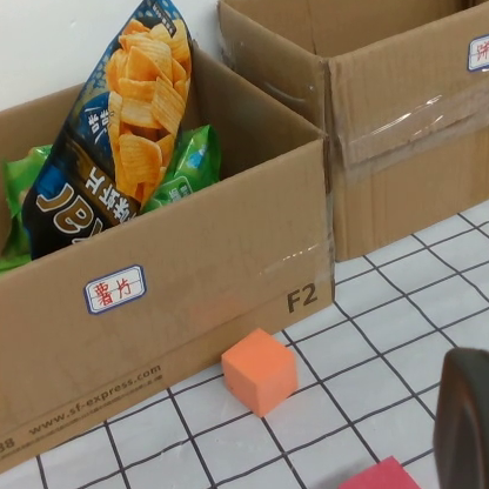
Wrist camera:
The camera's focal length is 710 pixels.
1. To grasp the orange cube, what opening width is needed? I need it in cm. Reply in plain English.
roughly 4.8cm
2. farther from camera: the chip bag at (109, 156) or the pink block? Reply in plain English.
The chip bag.
